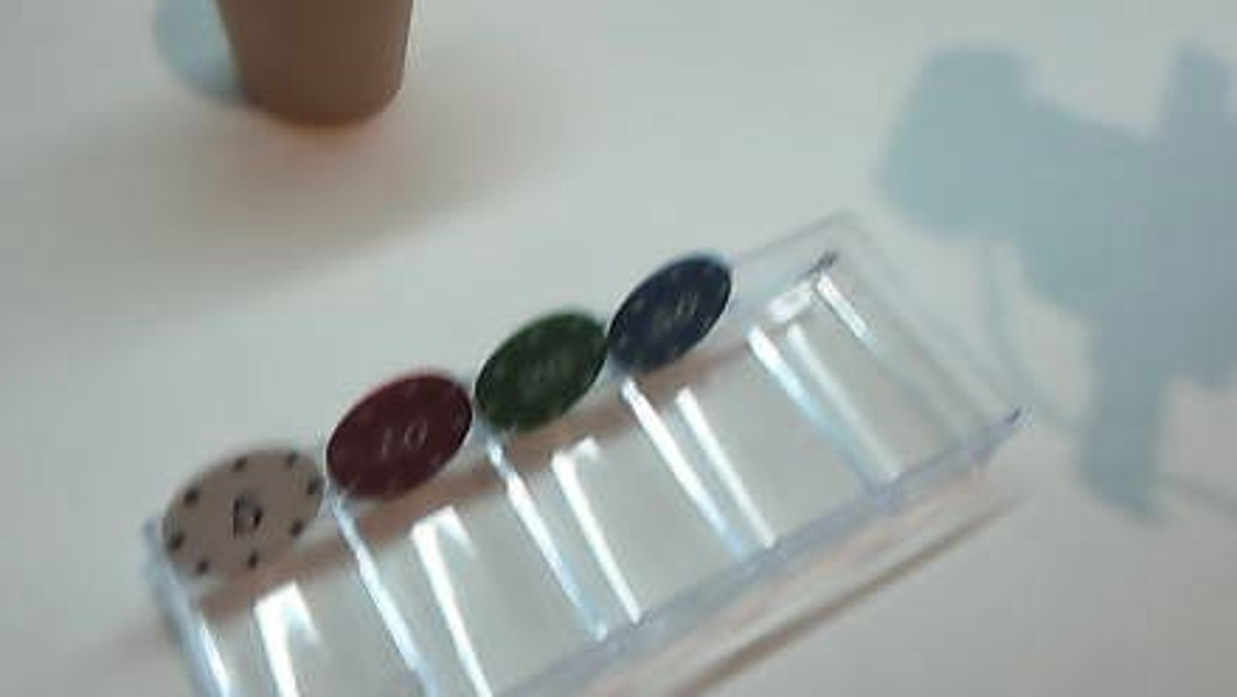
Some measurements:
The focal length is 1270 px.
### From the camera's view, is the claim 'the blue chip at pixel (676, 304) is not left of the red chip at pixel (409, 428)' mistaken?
no

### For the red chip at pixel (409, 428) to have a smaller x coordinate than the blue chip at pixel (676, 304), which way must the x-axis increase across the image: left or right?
right

